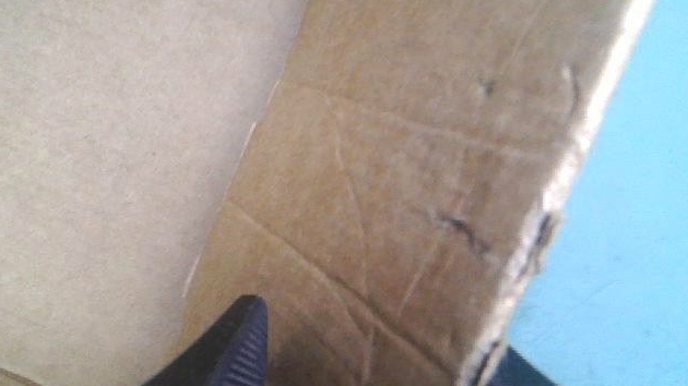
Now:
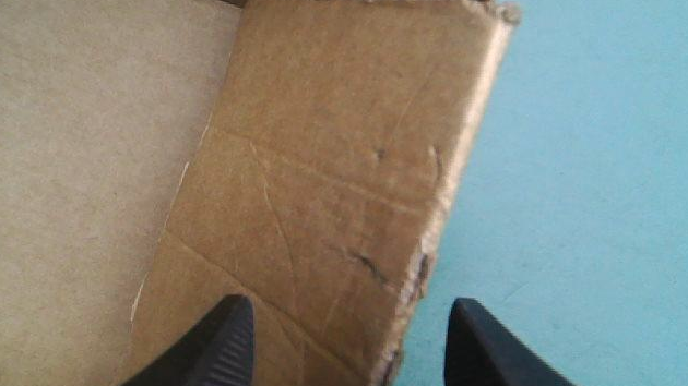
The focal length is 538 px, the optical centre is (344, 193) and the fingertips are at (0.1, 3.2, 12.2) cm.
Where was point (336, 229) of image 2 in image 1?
[423, 187]
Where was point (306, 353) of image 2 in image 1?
[375, 340]
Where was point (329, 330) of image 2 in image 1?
[406, 312]
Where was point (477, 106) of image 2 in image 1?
[642, 2]
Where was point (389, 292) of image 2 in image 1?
[492, 263]
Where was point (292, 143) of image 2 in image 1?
[373, 88]
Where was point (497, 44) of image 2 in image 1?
out of view
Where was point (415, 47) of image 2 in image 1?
out of view
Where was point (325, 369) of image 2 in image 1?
[399, 359]
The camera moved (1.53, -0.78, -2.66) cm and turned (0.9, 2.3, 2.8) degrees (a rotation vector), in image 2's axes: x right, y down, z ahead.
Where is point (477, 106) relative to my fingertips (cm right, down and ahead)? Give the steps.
Match in image 1: (642, 2)
Lens distortion: small
Without the rotation = (642, 2) rotated by (-0.9, -2.3, -2.8) degrees = (604, 2)
Parallax in x = 604 - 477 = 127 px
Pixels from centre = 604 - 344 = 260 px
Depth = (focal length × move right - pixels from centre × move ahead) / parallax = (538 × 1.53 - 260 × (-2.66)) / 127 = (823.14 - (-691.6)) / 127 = 1514.74 / 127 = 11.9 cm
Right of the camera = (x - centre x) × depth / focal length = (477 - 344) × 11.9 / 538 = 2.9 cm
Down from the camera = (y - centre y) × depth / focal length = (106 - 193) × 11.9 / 538 = -1.9 cm
Offset = (right, down, depth) - fingertips = (2.9, -1.9, 11.9) - (0.1, 3.2, 12.2) = (2.8, -5.1, -0.3) cm
Between the fingers? no
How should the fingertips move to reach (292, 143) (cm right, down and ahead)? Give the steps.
Match in image 1: (373, 88)
Lens distortion: small
Without the rotation = (373, 88) rotated by (-0.9, -2.3, -2.8) degrees = (346, 96)
Parallax in x = 346 - 292 = 54 px
Pixels from centre = 346 - 344 = 2 px
Depth = (focal length × move right - pixels from centre × move ahead) / parallax = (538 × 1.53 - 2 × (-2.66)) / 54 = (823.14 - (-5.32)) / 54 = 828.46 / 54 = 15.3 cm
Right of the camera = (x - centre x) × depth / focal length = (292 - 344) × 15.3 / 538 = -1.5 cm
Down from the camera = (y - centre y) × depth / focal length = (143 - 193) × 15.3 / 538 = -1.4 cm
Offset = (right, down, depth) - fingertips = (-1.5, -1.4, 15.3) - (0.1, 3.2, 12.2) = (-1.6, -4.6, 3.1) cm
Between the fingers? no
